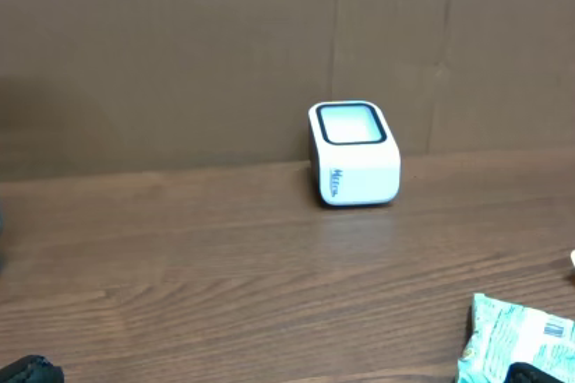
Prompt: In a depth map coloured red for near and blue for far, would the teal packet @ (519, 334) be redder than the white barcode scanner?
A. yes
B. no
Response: A. yes

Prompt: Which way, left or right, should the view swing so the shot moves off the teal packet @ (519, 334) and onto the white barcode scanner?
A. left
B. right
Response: A. left

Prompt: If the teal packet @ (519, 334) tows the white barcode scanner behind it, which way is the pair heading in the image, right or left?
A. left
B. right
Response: B. right

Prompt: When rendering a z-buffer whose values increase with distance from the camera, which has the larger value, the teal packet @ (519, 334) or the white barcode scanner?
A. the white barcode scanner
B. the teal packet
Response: A. the white barcode scanner

